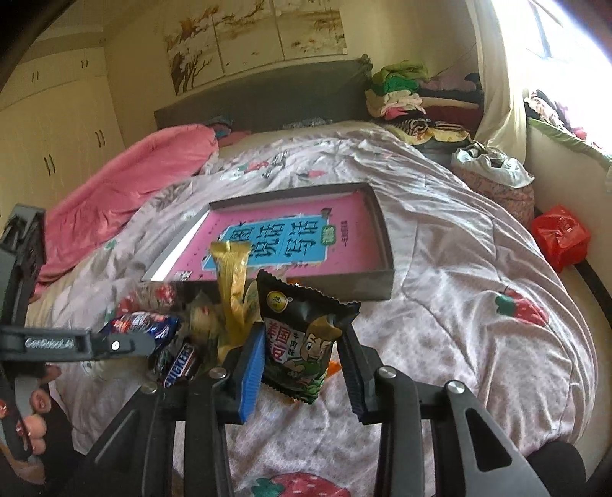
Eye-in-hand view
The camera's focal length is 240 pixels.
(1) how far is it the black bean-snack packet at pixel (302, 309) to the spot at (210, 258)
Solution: Around 24.8 centimeters
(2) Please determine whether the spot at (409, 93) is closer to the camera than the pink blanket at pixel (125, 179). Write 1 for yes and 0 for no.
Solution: 0
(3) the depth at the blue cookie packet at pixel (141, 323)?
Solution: Around 16.2 centimeters
